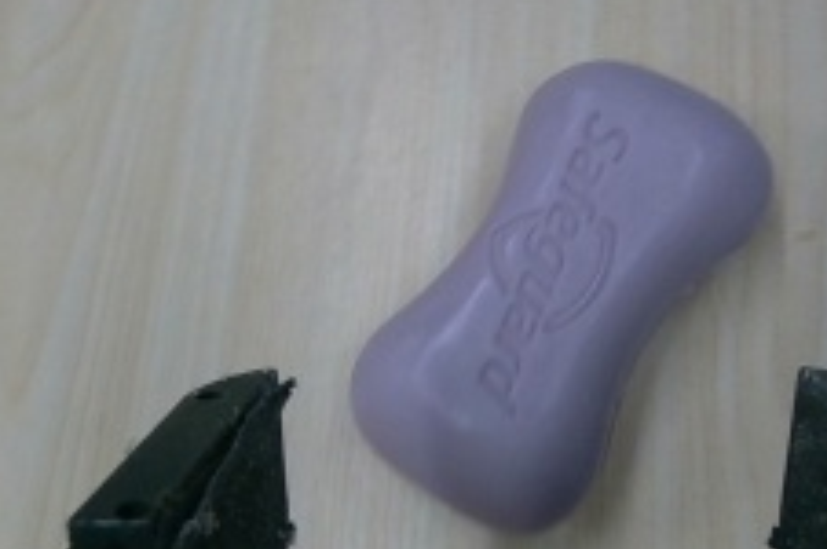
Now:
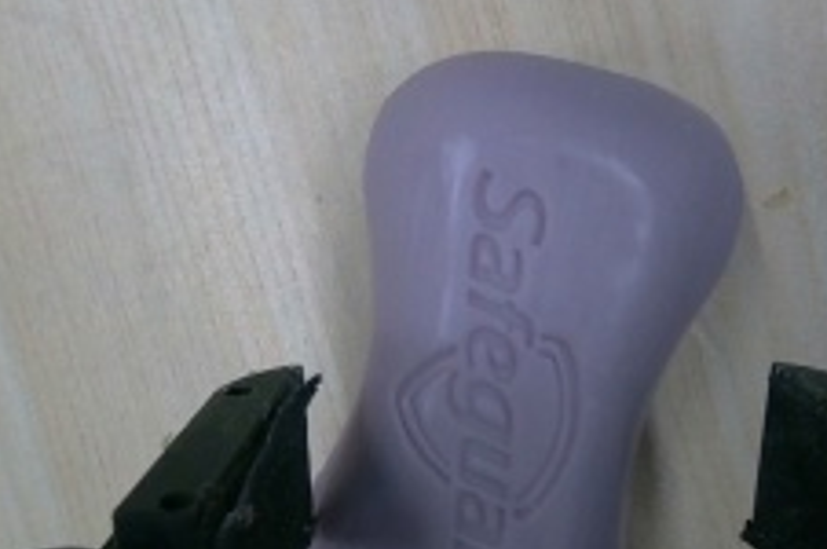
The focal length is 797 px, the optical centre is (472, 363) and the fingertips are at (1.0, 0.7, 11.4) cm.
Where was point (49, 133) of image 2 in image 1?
[330, 64]
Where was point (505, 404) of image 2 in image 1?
[560, 255]
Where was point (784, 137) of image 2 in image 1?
[821, 190]
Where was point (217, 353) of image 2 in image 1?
[377, 225]
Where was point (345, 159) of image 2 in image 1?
[510, 124]
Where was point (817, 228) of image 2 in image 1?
out of view
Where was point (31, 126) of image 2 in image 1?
[321, 56]
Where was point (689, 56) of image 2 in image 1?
[767, 125]
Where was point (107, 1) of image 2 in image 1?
out of view
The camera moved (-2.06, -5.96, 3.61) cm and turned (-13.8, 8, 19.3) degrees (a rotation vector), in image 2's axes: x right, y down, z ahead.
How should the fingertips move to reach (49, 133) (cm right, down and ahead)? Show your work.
Same point in image 1: (330, 64)
Lens distortion: small
Corrected for the turn = (330, 64) rotated by (13.8, -8, -19.3) degrees = (42, -100)
Parallax in y = -100 - 133 = -233 px
Pixels from centre = -100 - 363 = -463 px
Depth = (focal length * move down - pixels from centre * move ahead) / parallax = (797 * (-5.96) - (-463) * 3.61) / (-233) = (-4750.12 - (-1671.43)) / (-233) = -3078.69 / (-233) = 13.2 cm
Right of the camera = (x - centre x) * depth / focal length = (49 - 472) * 13.2 / 797 = -7.0 cm
Down from the camera = (y - centre y) * depth / focal length = (133 - 363) * 13.2 / 797 = -3.8 cm
From the fingertips = (right, down, depth) - fingertips = (-7.0, -3.8, 13.2) - (1.0, 0.7, 11.4) = (-8.0, -4.5, 1.8) cm
Would the fingertips close on that exact spot? no
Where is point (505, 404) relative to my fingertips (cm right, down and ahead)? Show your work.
Same point in image 1: (560, 255)
Lens distortion: small
Corrected for the turn = (560, 255) rotated by (13.8, -8, -19.3) degrees = (375, 47)
Parallax in y = 47 - 404 = -357 px
Pixels from centre = 47 - 363 = -316 px
Depth = (focal length * move down - pixels from centre * move ahead) / parallax = (797 * (-5.96) - (-316) * 3.61) / (-357) = (-4750.12 - (-1140.76)) / (-357) = -3609.36 / (-357) = 10.1 cm
Right of the camera = (x - centre x) * depth / focal length = (505 - 472) * 10.1 / 797 = 0.4 cm
Down from the camera = (y - centre y) * depth / focal length = (404 - 363) * 10.1 / 797 = 0.5 cm
From the fingertips = (right, down, depth) - fingertips = (0.4, 0.5, 10.1) - (1.0, 0.7, 11.4) = (-0.6, -0.2, -1.3) cm
Would the fingertips close on that exact spot? yes
